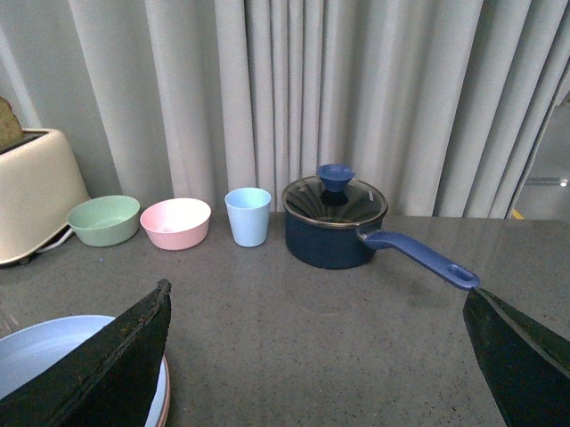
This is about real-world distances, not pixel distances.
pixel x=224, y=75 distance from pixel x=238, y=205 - 22.0 centimetres
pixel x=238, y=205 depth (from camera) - 63.7 centimetres
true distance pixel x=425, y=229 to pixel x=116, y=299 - 54.0 centimetres
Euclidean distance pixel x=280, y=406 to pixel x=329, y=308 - 15.6 centimetres
